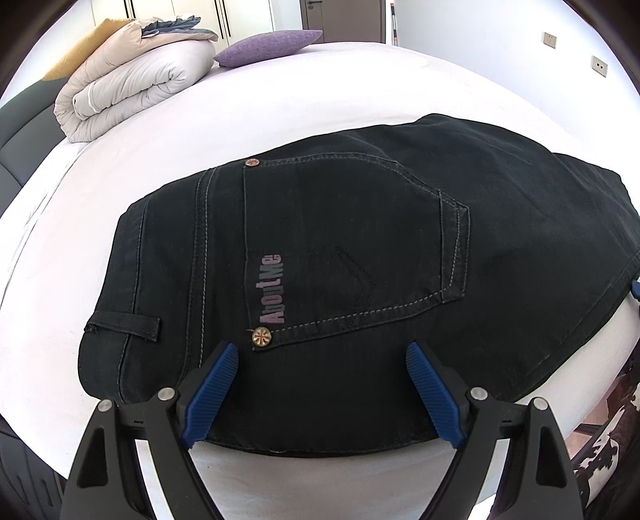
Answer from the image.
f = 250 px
[request] Depth of the bed seen at 280,120 from the viewer (centimetres)? Leave out the unit.
[reply] 26.8
[request] What is the distance between the black pants seen at 360,240 and the bed seen at 280,120, measured point to point (centimetres)? Leave out the unit.
[reply] 23.7
[request] Can you estimate how far the spot at 124,221 is from the spot at 199,174 (centimetres)? Leave out the unit.
[reply] 7.6
[request] Guess how far the spot at 124,221 is from the lens. I need it in centimetres. Leave out the unit.
[reply] 14.9
[request] Find the distance between the spot at 199,174 and the camera. I need it in centimetres. Leave out the unit.
[reply] 15.9
[request] Judging by depth only, is the spot at 190,145 nearer to the viewer than the black pants seen at 360,240? Write 1 for yes and 0 for no.
[reply] 0
[request] From this vantage point, how far off is the spot at 504,350 (centimetres)? Leave out the unit.
[reply] 9.9
[request] What's the depth of the spot at 441,399 in this frame (centimetres)? Leave out the unit.
[reply] 6.8
